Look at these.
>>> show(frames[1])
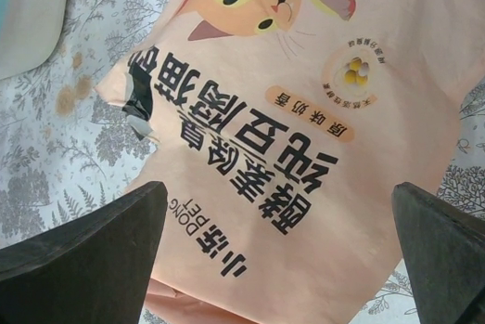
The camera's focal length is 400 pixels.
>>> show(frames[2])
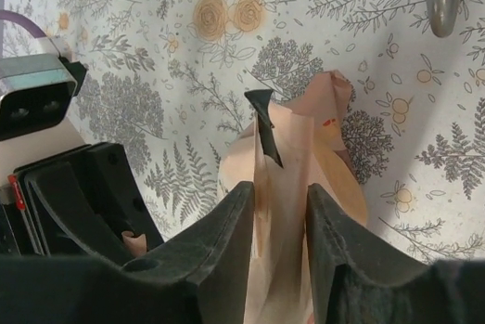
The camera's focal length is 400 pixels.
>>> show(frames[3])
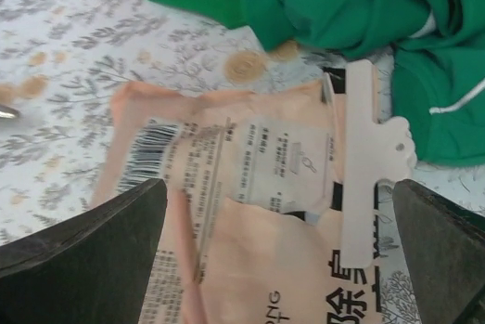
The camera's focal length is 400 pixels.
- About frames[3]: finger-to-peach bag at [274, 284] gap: 11 cm
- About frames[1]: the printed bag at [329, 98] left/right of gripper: right
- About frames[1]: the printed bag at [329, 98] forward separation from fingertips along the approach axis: 7 cm
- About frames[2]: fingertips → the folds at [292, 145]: 3 cm
